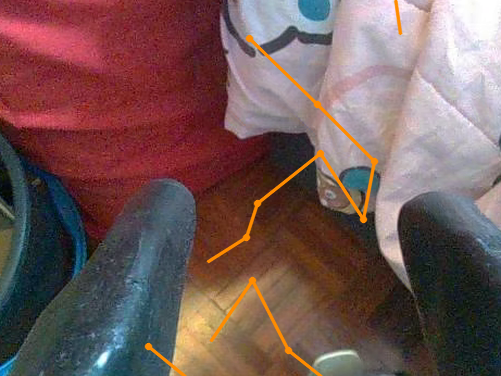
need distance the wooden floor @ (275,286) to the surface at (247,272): 0.044m.
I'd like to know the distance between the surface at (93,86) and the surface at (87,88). 0.006m.
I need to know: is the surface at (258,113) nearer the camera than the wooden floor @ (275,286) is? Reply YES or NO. YES.
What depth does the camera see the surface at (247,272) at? 0.625m.
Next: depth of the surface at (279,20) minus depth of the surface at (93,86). -0.062m.
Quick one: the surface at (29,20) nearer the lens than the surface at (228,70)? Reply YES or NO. YES.
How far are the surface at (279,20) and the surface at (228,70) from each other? 0.086m.
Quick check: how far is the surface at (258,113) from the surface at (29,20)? 0.212m.
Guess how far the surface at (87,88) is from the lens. 0.419m.
